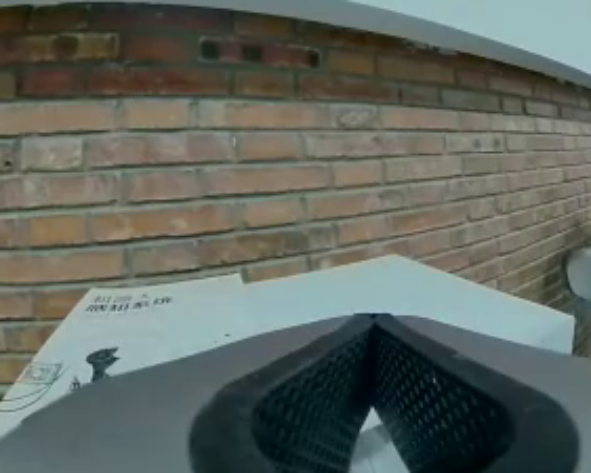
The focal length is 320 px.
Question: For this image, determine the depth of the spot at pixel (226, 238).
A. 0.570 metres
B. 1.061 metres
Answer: A

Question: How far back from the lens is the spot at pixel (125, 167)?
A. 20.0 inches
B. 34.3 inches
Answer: A

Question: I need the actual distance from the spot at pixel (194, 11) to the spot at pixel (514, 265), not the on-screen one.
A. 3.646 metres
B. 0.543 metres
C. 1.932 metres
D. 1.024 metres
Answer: D

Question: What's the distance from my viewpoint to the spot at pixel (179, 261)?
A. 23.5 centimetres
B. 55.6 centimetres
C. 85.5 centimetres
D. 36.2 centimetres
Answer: B

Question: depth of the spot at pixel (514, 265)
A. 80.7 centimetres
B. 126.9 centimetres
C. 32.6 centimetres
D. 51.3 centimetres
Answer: A

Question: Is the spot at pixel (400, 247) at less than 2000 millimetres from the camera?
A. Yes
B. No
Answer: A

